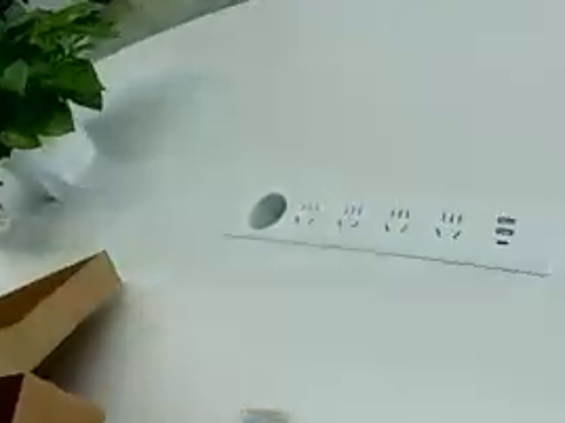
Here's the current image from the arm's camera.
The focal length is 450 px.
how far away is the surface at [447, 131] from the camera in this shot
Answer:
381 millimeters.
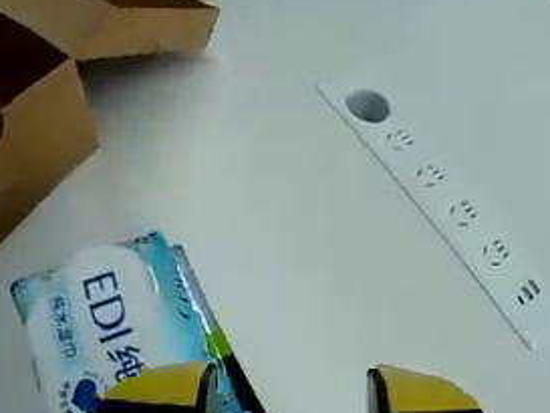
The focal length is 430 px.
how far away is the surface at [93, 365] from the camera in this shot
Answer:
172 millimeters.
